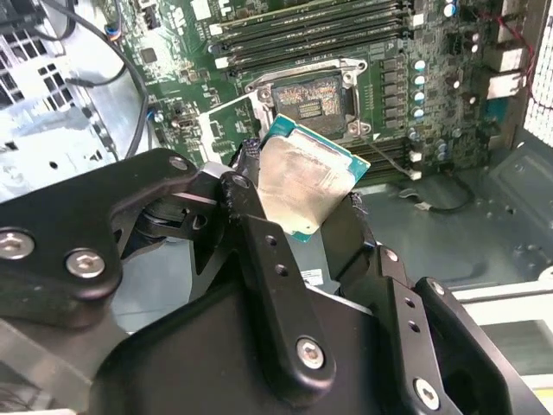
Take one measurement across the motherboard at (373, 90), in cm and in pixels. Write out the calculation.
Physical size ≈ 29.6 cm
Endpoints: (149, 90), (516, 90)
Apparent size = 516 − 149 = 367 px
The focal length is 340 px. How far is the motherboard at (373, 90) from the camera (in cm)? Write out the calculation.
Distance from the camera = focal length × physical size / apparent size = 340 × 29.6 / 367 = 27.4 cm
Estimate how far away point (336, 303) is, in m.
0.088
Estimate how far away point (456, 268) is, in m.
0.249
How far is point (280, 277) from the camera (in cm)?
7.6
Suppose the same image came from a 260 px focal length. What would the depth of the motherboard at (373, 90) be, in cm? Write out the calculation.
Distance from the camera = focal length × physical size / apparent size = 260 × 29.6 / 367 = 21.0 cm
